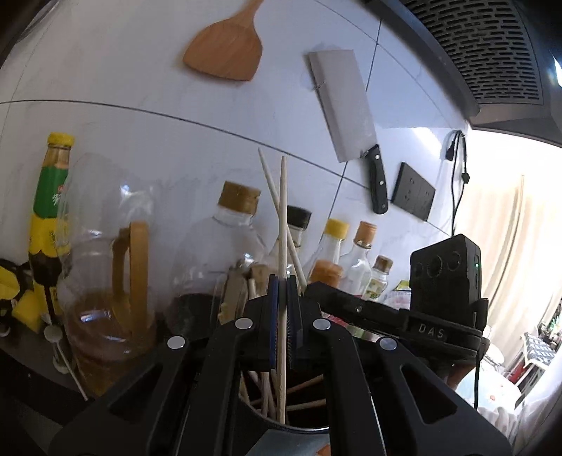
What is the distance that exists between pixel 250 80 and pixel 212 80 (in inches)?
1.91

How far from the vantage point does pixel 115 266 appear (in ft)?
0.46

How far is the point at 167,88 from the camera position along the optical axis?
0.637 ft

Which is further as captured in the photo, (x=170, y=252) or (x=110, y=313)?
(x=170, y=252)

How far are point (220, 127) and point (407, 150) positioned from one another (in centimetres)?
36.7

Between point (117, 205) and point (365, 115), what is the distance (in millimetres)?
376

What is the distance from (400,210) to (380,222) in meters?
0.07

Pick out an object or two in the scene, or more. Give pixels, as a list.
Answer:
- utensil holder [302, 426]

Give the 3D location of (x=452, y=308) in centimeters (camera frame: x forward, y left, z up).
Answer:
(13.1, -14.7, -6.9)

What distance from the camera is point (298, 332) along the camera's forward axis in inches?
2.95

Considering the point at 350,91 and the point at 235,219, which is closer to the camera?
the point at 235,219

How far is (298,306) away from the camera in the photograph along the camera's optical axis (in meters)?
0.09

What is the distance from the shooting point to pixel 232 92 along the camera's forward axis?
0.745ft

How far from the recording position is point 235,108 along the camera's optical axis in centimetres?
23.6

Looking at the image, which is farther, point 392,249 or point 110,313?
point 392,249

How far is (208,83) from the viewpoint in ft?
0.70

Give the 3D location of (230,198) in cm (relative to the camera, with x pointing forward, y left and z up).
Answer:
(17.5, 4.1, 2.5)

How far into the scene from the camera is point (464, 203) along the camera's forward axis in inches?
22.76
